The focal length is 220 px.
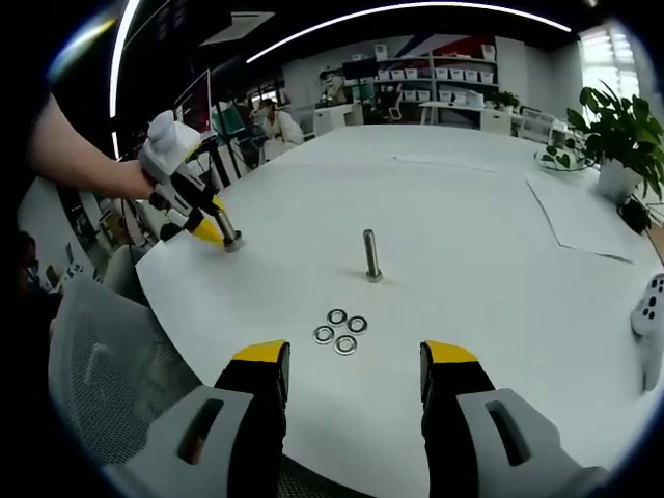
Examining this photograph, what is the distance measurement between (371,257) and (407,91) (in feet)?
17.632

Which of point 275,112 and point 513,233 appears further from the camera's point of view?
point 275,112

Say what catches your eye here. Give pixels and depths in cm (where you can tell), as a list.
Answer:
- upright threaded stud (370,255): 21.4 cm
- potted plant (623,135)
- grey mesh chair (114,363)
- white game controller (648,311)

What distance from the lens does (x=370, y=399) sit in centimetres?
13.9

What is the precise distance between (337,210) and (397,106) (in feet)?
16.182

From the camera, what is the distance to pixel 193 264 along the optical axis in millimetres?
322

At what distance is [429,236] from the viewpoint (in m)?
0.274

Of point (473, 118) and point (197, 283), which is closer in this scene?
point (197, 283)

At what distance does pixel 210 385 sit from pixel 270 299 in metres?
0.123

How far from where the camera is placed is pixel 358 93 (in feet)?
10.904

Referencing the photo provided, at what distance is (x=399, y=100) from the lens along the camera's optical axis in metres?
4.103

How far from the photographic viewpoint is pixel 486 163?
17.79 inches

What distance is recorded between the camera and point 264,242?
328 mm

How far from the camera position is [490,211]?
295 mm

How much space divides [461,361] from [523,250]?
232 mm

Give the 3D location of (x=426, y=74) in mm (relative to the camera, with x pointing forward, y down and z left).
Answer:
(3451, -3831, -1780)

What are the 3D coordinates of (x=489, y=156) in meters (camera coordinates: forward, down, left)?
(0.497, -0.267, -0.415)

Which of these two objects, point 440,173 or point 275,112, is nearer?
point 440,173
